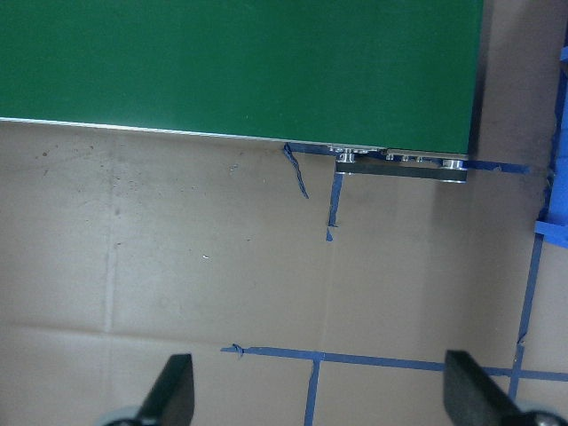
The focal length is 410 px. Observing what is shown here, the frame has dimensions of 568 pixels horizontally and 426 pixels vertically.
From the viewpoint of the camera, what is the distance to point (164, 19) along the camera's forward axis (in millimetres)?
383

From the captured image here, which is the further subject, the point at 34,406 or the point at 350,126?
the point at 34,406

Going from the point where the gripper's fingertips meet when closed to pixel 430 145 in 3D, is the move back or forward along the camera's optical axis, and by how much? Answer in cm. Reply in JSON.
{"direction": "forward", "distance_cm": 23.1}

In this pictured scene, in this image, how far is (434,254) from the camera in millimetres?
474

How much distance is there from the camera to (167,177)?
465 millimetres

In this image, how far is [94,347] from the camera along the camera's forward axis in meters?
0.484

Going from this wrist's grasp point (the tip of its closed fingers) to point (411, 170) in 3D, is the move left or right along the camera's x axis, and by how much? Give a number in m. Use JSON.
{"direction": "right", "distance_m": 0.111}

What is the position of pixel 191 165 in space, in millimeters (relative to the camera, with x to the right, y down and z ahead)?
(-106, -53, 464)

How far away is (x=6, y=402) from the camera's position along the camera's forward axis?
1.610 ft

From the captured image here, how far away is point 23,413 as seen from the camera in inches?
19.38

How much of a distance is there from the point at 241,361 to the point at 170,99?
30.3 centimetres

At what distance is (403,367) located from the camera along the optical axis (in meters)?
0.487

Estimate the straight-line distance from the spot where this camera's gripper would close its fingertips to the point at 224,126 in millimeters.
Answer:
278

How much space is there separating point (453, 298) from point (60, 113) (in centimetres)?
45.9

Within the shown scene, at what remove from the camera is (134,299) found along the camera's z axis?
1.571ft

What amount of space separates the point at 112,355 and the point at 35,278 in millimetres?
126

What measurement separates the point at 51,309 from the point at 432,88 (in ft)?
1.573

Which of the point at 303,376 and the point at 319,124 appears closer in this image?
the point at 319,124

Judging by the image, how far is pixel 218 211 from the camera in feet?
1.539

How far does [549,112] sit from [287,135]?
0.304 meters

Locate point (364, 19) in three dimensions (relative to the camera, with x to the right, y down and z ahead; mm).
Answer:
(73, -180, 384)

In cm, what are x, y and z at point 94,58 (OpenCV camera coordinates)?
(-17.9, -14.5, 38.5)

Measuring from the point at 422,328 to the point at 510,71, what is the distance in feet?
1.005

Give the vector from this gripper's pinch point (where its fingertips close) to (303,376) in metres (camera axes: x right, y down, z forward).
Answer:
(0.009, 0.136, 0.328)

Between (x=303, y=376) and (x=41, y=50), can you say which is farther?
(x=303, y=376)
